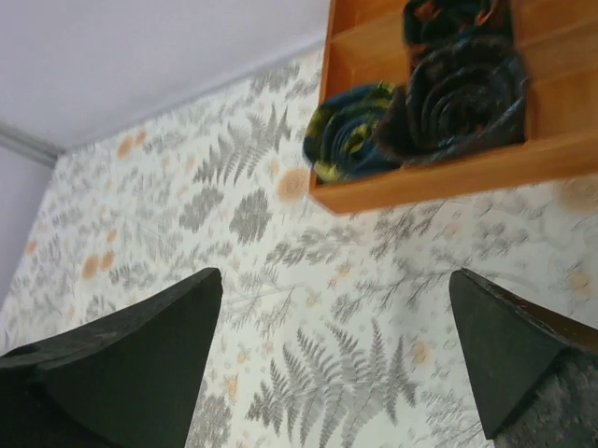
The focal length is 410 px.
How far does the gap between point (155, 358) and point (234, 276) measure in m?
0.33

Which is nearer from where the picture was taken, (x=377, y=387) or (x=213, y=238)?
(x=377, y=387)

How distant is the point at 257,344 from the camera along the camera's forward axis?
14.79 inches

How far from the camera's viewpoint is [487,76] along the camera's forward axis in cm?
27.3

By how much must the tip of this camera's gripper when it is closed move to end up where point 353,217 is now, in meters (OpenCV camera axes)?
(0.036, -0.025, 0.214)

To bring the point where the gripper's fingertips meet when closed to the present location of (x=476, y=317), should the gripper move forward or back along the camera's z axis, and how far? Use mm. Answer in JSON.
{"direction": "back", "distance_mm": 32}

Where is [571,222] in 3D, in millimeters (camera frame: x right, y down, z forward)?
(184, -1, 255)

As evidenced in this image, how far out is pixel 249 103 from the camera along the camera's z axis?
52.4 centimetres

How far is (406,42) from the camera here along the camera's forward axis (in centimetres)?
31.3

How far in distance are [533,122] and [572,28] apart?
2.71 inches

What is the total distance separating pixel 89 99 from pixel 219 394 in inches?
21.08

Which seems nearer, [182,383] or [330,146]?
[182,383]

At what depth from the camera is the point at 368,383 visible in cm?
30.0

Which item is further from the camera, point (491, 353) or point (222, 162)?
point (222, 162)

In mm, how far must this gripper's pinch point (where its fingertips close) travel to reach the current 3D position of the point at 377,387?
184

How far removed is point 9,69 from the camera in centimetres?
63.4

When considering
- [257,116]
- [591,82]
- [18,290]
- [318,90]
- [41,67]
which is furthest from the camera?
[18,290]

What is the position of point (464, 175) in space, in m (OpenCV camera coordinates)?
(0.118, -0.035, 0.276)

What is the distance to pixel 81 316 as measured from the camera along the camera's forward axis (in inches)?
22.46

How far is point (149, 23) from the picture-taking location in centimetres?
52.0

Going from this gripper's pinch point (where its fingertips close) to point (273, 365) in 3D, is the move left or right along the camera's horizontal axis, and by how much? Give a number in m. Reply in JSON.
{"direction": "left", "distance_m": 0.035}

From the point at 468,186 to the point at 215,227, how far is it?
0.29m

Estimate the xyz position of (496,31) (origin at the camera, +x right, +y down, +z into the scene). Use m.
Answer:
(0.141, -0.138, 0.276)

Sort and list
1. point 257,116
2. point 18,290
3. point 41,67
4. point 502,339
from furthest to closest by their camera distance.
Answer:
point 18,290 → point 41,67 → point 257,116 → point 502,339

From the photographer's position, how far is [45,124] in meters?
0.76

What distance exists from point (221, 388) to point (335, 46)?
1.138 ft

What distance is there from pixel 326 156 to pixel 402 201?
0.07 m
